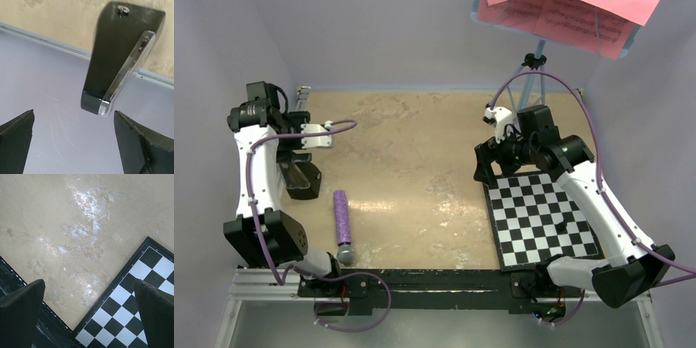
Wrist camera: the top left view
The metronome at pixel (118, 61) — how far ahead of the fingertips along the approach axis? Give it in cm. Return JSON. Answer: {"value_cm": 8.0}
For the metronome at pixel (118, 61), what's the left/right correction for the gripper? Give it in cm. Return JSON. Count right as positive. Answer: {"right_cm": 5.5}
